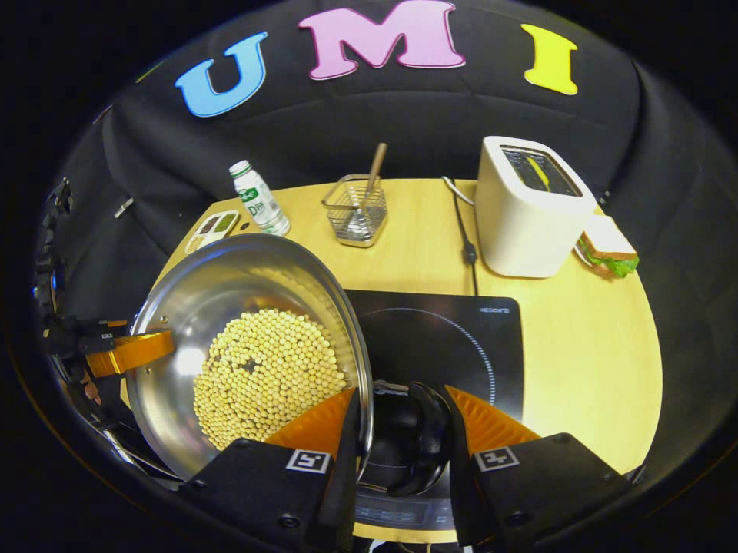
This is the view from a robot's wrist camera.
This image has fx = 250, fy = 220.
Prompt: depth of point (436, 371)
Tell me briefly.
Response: It's 22.9 centimeters away.

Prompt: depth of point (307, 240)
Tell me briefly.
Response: It's 48.9 centimeters away.

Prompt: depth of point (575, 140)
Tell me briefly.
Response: It's 40.1 centimeters away.

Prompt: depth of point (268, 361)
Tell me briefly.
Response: It's 18.9 centimeters away.

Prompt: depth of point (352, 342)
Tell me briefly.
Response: It's 12.0 centimeters away.

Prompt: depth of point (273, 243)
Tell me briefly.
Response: It's 17.6 centimeters away.

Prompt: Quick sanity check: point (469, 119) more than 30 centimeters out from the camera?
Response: yep

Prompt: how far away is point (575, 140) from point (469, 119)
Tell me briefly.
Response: Somewhere around 33.0 centimeters.

